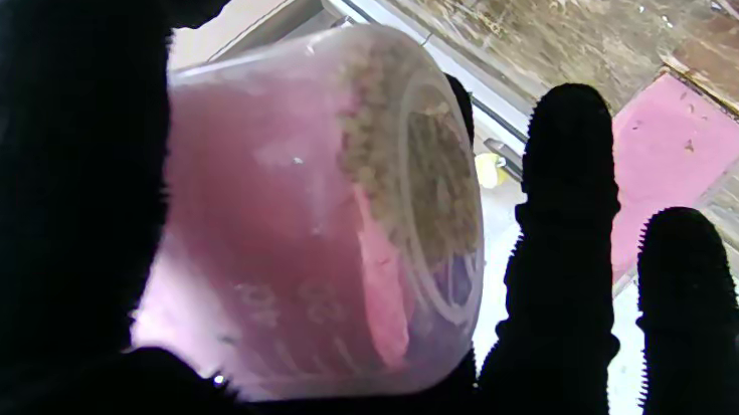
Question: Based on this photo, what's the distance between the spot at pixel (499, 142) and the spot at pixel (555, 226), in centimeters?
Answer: 53.2

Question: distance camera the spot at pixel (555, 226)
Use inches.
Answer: 4.6

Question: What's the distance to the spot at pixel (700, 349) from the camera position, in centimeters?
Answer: 11.4

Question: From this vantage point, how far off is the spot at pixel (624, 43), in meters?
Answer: 0.268

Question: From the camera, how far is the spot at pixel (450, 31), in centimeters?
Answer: 51.6

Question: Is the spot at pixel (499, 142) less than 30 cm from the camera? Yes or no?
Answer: No.

